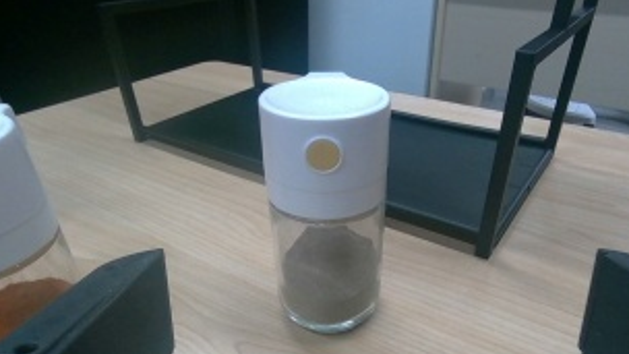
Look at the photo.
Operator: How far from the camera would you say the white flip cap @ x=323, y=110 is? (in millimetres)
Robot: The white flip cap @ x=323, y=110 sits about 205 mm away.
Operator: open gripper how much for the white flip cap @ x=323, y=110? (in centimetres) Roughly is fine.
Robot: 6 cm or so.
